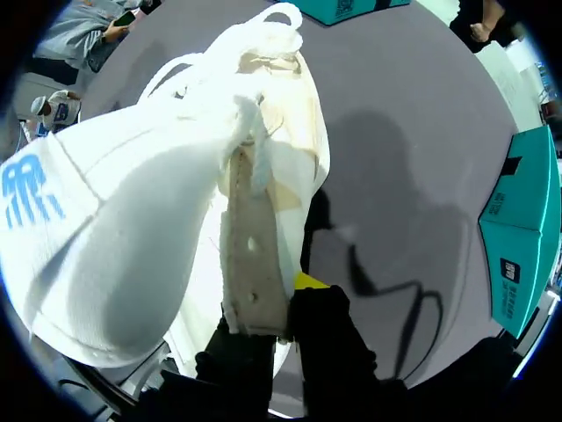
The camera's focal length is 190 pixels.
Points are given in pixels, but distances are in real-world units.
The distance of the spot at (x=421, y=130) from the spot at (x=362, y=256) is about seven inches.
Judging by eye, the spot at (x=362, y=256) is eight inches from the camera.
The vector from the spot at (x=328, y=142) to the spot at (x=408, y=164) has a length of four inches.
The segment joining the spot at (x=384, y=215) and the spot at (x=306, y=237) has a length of four inches.
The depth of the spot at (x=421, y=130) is seven inches.
